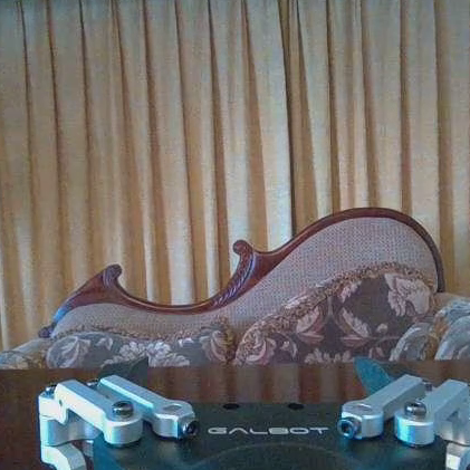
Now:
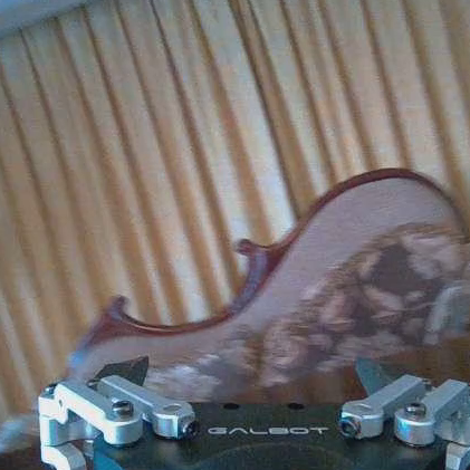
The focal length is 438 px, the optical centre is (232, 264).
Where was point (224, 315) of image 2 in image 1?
[207, 304]
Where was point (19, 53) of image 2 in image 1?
[72, 13]
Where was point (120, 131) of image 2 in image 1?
[149, 111]
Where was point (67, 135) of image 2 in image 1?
[99, 102]
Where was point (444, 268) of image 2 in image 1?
[412, 309]
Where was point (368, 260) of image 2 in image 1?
[349, 286]
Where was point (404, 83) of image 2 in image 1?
[421, 133]
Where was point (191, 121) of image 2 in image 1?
[218, 118]
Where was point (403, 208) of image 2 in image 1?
[391, 247]
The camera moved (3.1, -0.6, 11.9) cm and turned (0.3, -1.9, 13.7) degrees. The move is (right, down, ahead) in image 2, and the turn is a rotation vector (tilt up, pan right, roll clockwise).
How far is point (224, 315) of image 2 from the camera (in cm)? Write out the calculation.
Match in image 1: (207, 304)
Lens distortion: small
With the camera's turn undone = (207, 304) rotated by (-0.3, 1.9, -13.7) degrees = (232, 309)
Parallax in x = 232 - 224 = 8 px, too small to triangulate
Depth by eye ≈ 172.7 cm
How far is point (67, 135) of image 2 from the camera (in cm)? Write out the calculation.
Match in image 1: (99, 102)
Lens distortion: small
With the camera's turn undone = (99, 102) rotated by (-0.3, 1.9, -13.7) degrees = (81, 140)
Parallax in x = 81 - 67 = 14 px
Pixels from centre = 81 - 232 = -151 px
Depth = (focal length * move right - pixels from centre * move ahead) / parallax = (438 * 3.1 - (-151) * 11.9) / 14 = (1357.8 - (-1796.9)) / 14 = 3154.7 / 14 = 225.3 cm
